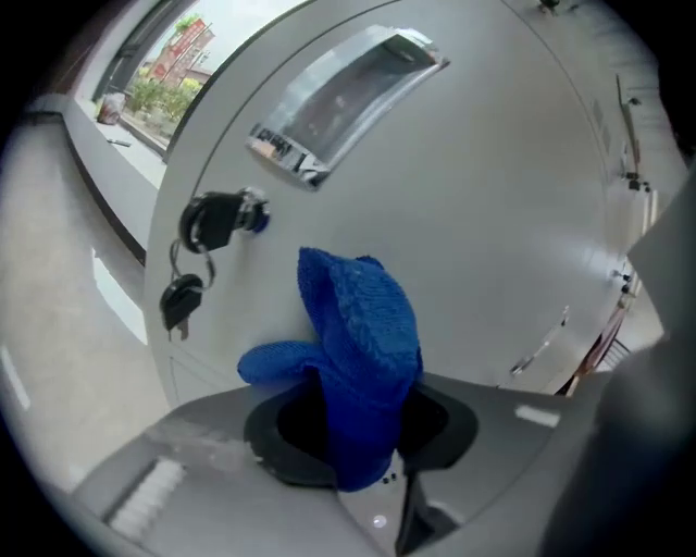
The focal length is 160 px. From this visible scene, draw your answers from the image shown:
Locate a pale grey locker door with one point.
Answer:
[467, 229]

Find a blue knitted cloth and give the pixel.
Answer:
[359,348]

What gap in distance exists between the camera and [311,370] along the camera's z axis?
0.078 m

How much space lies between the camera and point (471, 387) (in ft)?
0.172

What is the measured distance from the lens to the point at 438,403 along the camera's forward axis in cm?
5.0

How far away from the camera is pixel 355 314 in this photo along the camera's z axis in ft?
0.216
